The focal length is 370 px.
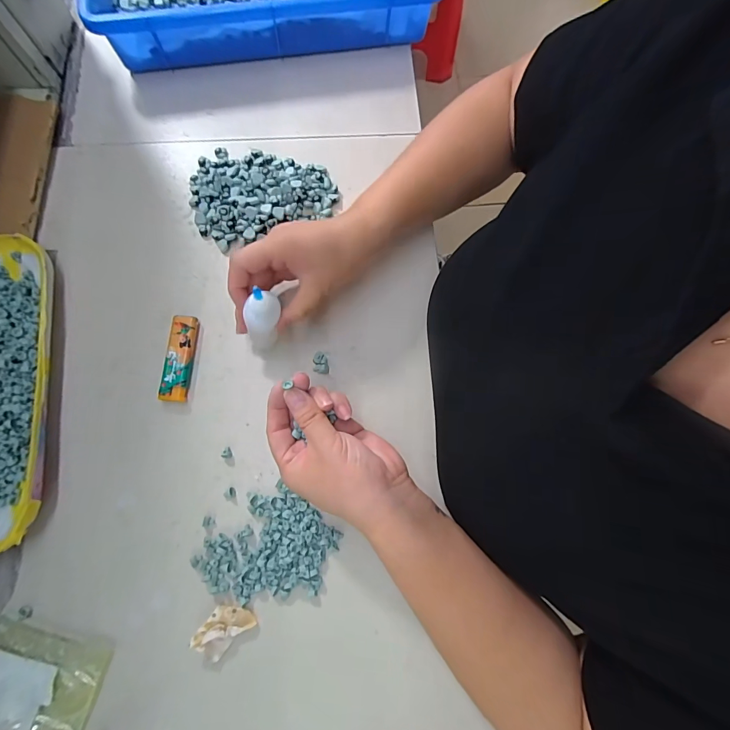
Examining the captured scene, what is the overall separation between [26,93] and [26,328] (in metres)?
0.274

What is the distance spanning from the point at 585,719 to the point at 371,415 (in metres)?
0.251

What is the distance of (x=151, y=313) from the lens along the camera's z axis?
1.179 feet

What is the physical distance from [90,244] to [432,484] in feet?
1.337

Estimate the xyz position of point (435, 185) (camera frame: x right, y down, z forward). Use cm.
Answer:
(6.4, -16.2, 33.7)

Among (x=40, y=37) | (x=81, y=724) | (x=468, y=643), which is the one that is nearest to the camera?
(x=468, y=643)

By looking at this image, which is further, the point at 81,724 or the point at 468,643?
the point at 81,724

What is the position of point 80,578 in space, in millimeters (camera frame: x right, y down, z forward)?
(-233, 176, 307)

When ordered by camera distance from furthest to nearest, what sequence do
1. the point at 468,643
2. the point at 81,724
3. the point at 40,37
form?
the point at 40,37
the point at 81,724
the point at 468,643

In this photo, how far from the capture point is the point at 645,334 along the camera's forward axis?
0.175 meters

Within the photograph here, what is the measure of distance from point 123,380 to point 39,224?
0.186 metres

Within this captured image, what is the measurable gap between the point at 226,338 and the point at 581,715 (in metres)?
0.387

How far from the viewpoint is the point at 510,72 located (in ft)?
1.121

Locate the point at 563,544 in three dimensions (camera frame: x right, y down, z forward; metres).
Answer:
(0.160, 0.145, 0.303)

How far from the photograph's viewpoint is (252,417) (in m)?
0.342

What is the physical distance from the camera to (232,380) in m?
0.348

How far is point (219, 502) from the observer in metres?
0.322

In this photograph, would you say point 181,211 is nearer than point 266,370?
No

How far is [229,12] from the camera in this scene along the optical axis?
373 mm

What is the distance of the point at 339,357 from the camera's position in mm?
357

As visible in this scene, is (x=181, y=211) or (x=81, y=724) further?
(x=181, y=211)

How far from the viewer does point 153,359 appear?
0.345 meters

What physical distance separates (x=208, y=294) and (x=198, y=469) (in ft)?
0.540
